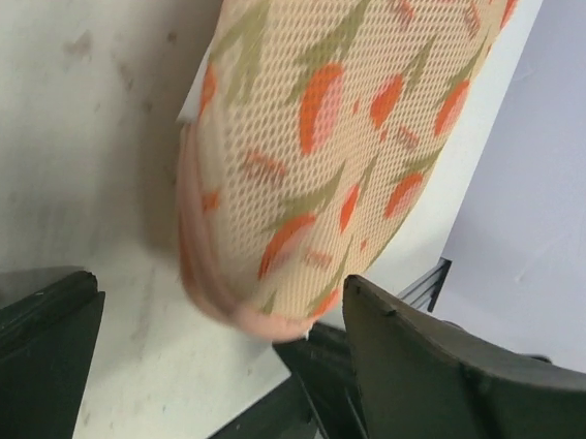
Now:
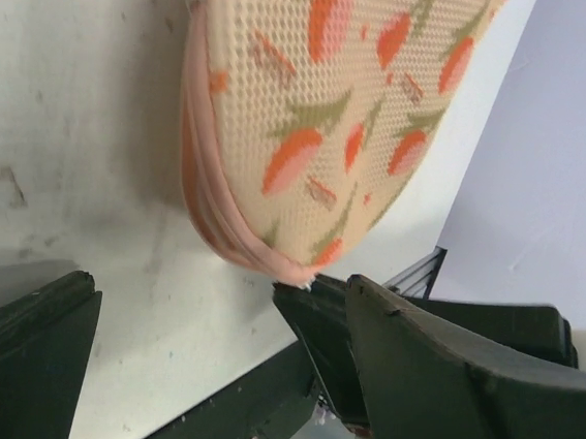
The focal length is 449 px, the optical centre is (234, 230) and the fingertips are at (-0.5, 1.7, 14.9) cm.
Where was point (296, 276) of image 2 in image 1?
[293, 332]
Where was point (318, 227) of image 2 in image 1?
[314, 286]
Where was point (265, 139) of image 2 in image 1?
[259, 235]
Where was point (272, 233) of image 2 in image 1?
[268, 304]
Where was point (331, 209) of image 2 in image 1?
[327, 267]
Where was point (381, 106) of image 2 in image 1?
[376, 161]
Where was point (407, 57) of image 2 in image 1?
[401, 112]
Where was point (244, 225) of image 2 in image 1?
[241, 307]
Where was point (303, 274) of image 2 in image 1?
[300, 328]
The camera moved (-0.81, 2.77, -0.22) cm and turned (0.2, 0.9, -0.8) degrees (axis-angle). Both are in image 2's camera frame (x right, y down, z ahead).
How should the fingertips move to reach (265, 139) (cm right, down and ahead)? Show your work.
Match in image 1: (259, 235)
Lens distortion: small
With the camera's turn undone = (259, 235) rotated by (-0.2, -0.9, 0.8) degrees = (252, 237)
Disparity in y = 237 - 139 = 98 px
Pixels from centre = 237 - 230 = 7 px
Depth = (focal length * move down - pixels from centre * move ahead) / disparity = (449 * 2.77 - 7 * (-0.22)) / 98 = (1243.73 - (-1.54)) / 98 = 1245.27 / 98 = 12.7 cm
Right of the camera = (x - centre x) * depth / focal length = (265 - 234) * 12.7 / 449 = 0.9 cm
Down from the camera = (y - centre y) * depth / focal length = (139 - 230) * 12.7 / 449 = -2.6 cm
Offset = (right, down, depth) - fingertips = (0.9, -2.6, 12.7) - (-0.5, 1.7, 14.9) = (1.4, -4.3, -2.2) cm
Would the fingertips close on that exact spot? no
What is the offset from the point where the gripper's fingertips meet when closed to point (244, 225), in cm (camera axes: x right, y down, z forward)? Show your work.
Match in image 1: (241, 307)
Lens distortion: small
With the camera's turn undone = (241, 307) rotated by (-0.2, -0.9, 0.8) degrees = (233, 309)
Disparity in y = 309 - 225 = 84 px
Pixels from centre = 309 - 230 = 79 px
Depth = (focal length * move down - pixels from centre * move ahead) / disparity = (449 * 2.77 - 79 * (-0.22)) / 84 = (1243.73 - (-17.38)) / 84 = 1261.11 / 84 = 15.0 cm
Right of the camera = (x - centre x) * depth / focal length = (244 - 234) * 15.0 / 449 = 0.3 cm
Down from the camera = (y - centre y) * depth / focal length = (225 - 230) * 15.0 / 449 = -0.2 cm
Offset = (right, down, depth) - fingertips = (0.3, -0.2, 15.0) - (-0.5, 1.7, 14.9) = (0.8, -1.9, 0.1) cm
Would the fingertips close on that exact spot? maybe
